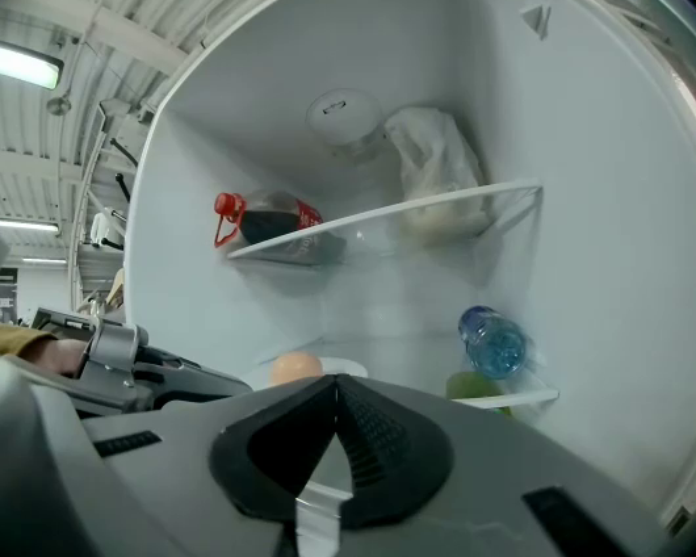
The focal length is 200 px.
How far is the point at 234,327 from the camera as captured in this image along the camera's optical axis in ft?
0.912

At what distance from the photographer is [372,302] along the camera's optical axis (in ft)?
1.570

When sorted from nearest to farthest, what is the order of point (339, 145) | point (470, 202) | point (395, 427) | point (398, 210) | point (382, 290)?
point (395, 427), point (398, 210), point (470, 202), point (339, 145), point (382, 290)

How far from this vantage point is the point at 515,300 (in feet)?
0.785

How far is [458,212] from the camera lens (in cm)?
26.4

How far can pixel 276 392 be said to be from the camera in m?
0.084

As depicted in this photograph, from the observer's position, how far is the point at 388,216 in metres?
0.195

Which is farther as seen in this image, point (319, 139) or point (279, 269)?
point (279, 269)

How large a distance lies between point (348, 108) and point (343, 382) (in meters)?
0.357

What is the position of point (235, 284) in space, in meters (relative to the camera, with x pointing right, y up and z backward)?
(-0.179, -0.009, -0.290)

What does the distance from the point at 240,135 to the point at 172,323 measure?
0.312m

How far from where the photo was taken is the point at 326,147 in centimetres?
34.1

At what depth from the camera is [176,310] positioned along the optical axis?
0.199 m

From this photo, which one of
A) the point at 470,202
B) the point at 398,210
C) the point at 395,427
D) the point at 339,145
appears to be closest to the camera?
the point at 395,427

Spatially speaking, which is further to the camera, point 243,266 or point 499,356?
point 243,266

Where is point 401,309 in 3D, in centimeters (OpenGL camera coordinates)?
(12.5, -7.2, -45.4)

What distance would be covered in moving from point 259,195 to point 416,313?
39.4 centimetres

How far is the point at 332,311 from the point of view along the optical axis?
0.513 meters

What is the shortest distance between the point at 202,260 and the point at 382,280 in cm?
37.0

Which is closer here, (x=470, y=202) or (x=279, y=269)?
(x=470, y=202)

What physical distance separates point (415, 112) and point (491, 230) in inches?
8.81

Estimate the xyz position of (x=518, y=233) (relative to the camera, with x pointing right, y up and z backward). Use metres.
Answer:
(0.218, 0.059, -0.210)

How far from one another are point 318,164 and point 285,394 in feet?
1.419
